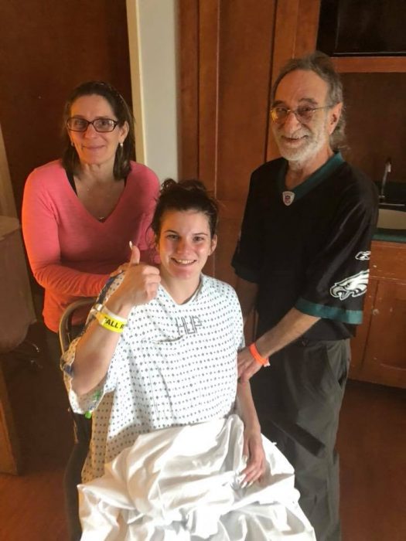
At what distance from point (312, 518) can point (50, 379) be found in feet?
5.16

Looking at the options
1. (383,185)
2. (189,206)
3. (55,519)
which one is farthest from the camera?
(383,185)

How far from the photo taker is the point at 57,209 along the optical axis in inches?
52.9

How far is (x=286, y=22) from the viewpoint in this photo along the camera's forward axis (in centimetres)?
180

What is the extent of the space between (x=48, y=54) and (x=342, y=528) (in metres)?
2.64

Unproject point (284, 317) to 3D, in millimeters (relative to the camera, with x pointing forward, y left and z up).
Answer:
(1360, -256, -146)

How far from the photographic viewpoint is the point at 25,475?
1887 mm

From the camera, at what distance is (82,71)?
239 centimetres

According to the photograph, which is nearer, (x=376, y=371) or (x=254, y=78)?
(x=254, y=78)

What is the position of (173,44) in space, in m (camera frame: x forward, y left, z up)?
(1.94, 0.13, 1.01)

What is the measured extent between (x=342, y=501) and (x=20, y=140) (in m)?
2.45

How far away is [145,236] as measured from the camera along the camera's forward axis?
1.47 meters

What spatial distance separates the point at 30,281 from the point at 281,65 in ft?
6.40

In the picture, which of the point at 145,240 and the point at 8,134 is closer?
the point at 145,240

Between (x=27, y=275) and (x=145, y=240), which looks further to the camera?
(x=27, y=275)

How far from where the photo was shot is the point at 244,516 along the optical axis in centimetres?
104

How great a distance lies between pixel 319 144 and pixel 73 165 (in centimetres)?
76

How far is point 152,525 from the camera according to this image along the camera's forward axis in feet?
3.15

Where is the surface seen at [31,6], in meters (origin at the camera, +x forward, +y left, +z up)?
(2.23, 0.88, 1.35)

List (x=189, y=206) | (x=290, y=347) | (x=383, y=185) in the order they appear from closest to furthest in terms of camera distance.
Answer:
(x=189, y=206)
(x=290, y=347)
(x=383, y=185)

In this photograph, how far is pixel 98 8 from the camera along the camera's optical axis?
7.45 ft

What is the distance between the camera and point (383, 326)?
2162 millimetres

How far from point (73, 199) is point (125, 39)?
4.58 feet
